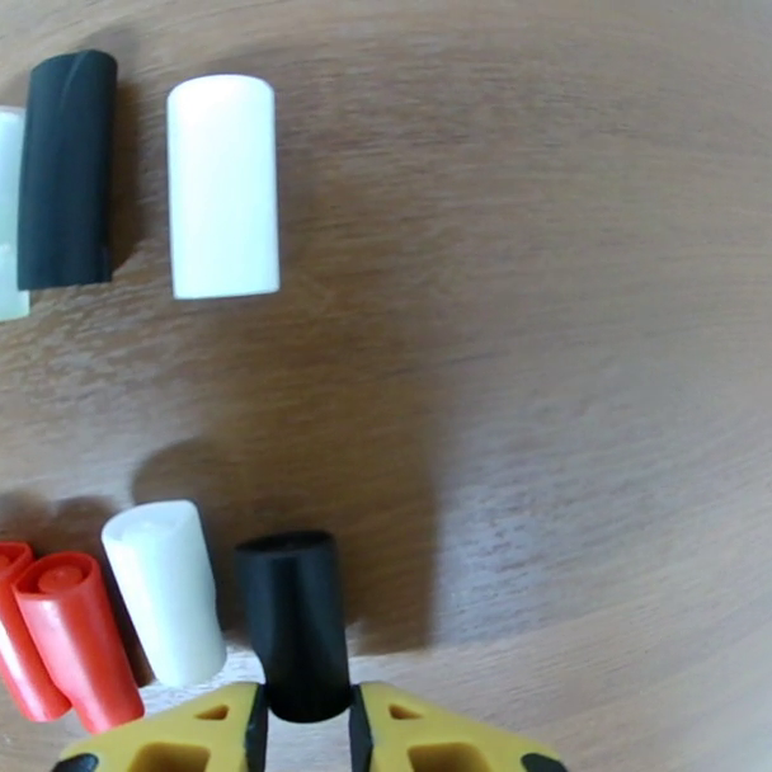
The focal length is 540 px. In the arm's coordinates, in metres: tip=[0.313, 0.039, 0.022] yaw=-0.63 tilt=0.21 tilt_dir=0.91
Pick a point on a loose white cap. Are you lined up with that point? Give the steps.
Loose white cap: at (165, 592)
Going straight down, the gripper lands at: (334, 693)
Gap right in the image ≈ -0.028 m
Gap up in the image ≈ 0.023 m
Image right, in the arm's axes = (cos(yaw), sin(yaw)) = (cos(-0.63), sin(-0.63)) = (0.808, -0.589)
Image up, in the arm's axes = (-sin(yaw), cos(yaw)) = (0.589, 0.808)
Move = gap right * image right + gap up * image up = -0.028 * (0.808, -0.589) + 0.023 * (0.589, 0.808) = (-0.009, 0.035) m
Goal = tip + move = (0.313, 0.039) + (-0.009, 0.035) = (0.304, 0.074) m
Length of the move = sqrt((-0.009)^2 + 0.035^2) = 0.036 m
Lined up (within 0.02 m)? 0.036 >= 0.02, so no
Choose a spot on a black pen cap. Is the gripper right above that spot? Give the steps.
Black pen cap: at (291, 622)
Going straight down, the gripper lands at: (334, 693)
Gap right in the image ≈ -0.007 m
Gap up in the image ≈ 0.018 m
Image right, in the arm's axes = (cos(yaw), sin(yaw)) = (cos(-0.63), sin(-0.63)) = (0.808, -0.589)
Image up, in the arm's axes = (-sin(yaw), cos(yaw)) = (0.589, 0.808)
Move = gap right * image right + gap up * image up = -0.007 * (0.808, -0.589) + 0.018 * (0.589, 0.808) = (0.005, 0.019) m
Goal = tip + move = (0.313, 0.039) + (0.005, 0.019) = (0.318, 0.058) m
Length of the move = sqrt(0.005^2 + 0.019^2) = 0.01965 m
Lined up (within 0.02 m)? 0.01965 < 0.02, so yes
